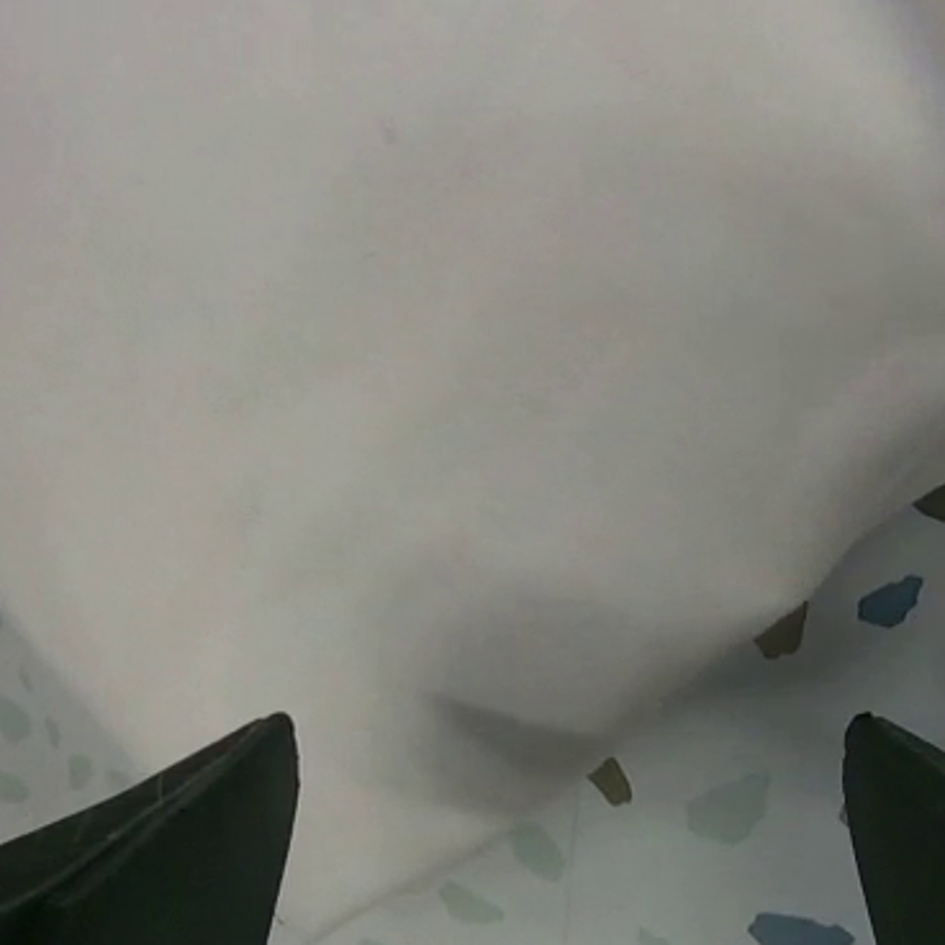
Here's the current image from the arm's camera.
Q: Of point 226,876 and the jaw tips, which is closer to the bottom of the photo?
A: Point 226,876.
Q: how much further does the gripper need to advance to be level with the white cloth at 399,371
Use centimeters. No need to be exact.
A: Around 5cm.
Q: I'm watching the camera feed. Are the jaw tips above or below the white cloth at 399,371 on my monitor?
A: Below.
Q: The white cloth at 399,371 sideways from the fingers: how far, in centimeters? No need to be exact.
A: Left: 3cm.
